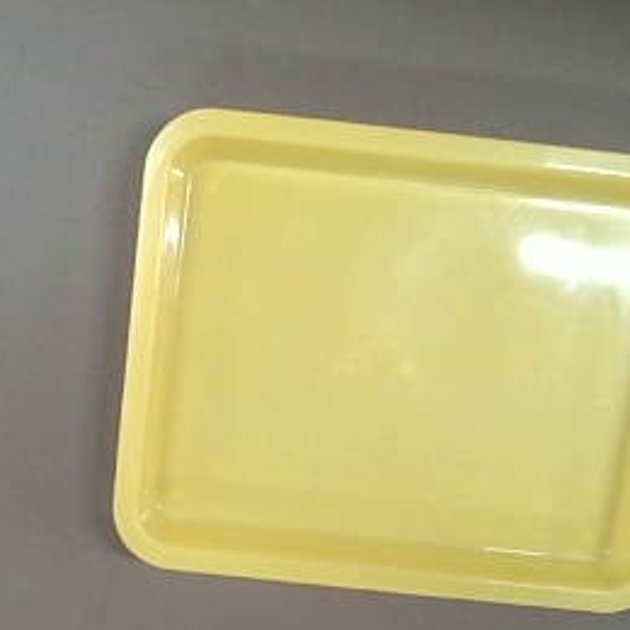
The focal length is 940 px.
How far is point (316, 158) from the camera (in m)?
0.539
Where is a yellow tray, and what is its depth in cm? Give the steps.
Location: (417, 364)
Edge pixels: (396, 589), (444, 136)
Apparent size = √((444 − 396)² + (589 − 136)²) = 456 px
Real size ≈ 26.5 cm
Depth = focal length × real size / apparent size = 940 × 26.5 / 456 = 54.6 cm
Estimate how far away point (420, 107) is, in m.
0.545
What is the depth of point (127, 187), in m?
0.553
